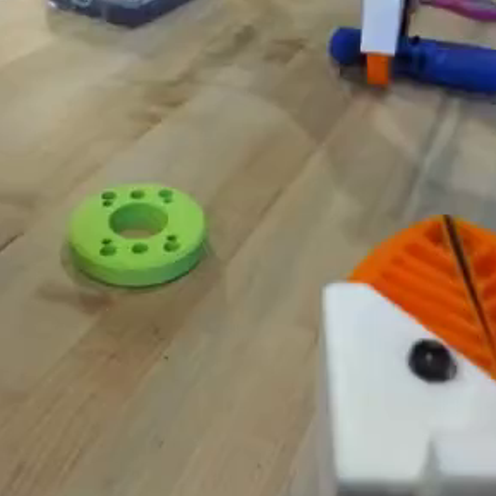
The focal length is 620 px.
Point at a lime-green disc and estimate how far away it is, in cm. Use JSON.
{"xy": [139, 222], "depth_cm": 42.7}
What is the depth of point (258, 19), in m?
0.772
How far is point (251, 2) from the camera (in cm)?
81.5
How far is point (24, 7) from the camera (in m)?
0.727
